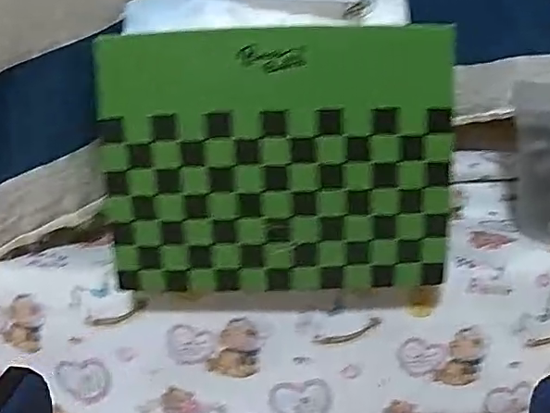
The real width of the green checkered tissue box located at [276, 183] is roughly 17.4 cm.
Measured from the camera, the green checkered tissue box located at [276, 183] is 27.6 cm away.
